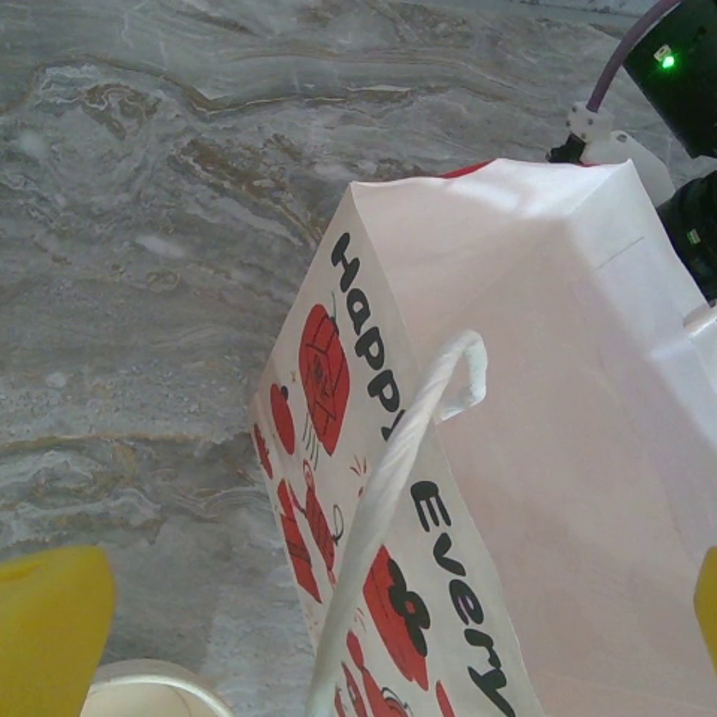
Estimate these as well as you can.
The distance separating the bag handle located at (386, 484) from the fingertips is 48 mm.
